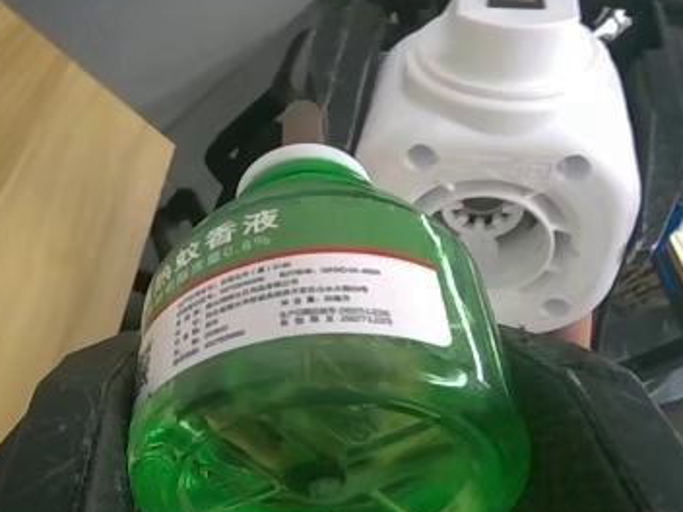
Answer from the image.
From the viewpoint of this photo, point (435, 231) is 9.1 centimeters away.
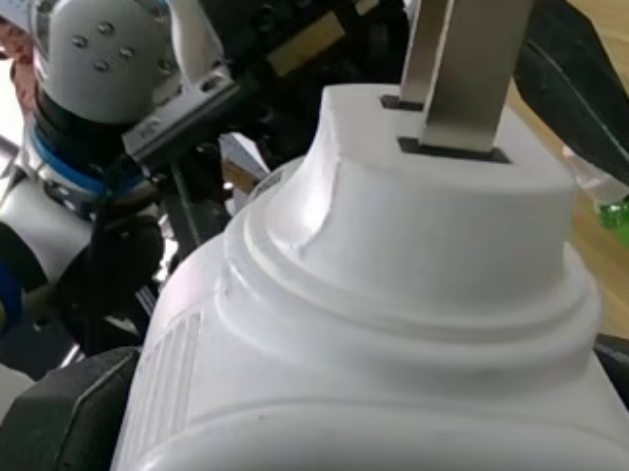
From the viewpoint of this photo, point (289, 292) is 6.8 centimeters away.
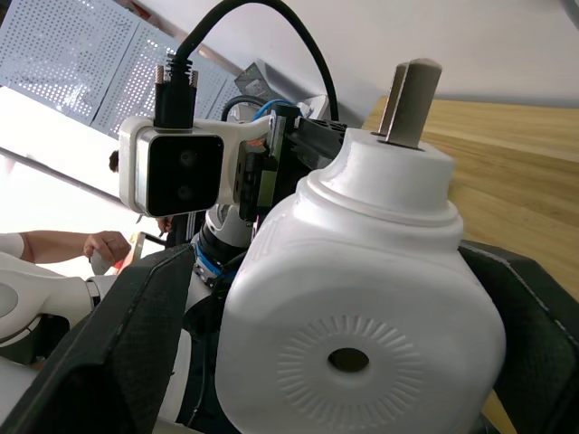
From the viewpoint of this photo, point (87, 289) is 30.7 centimeters away.
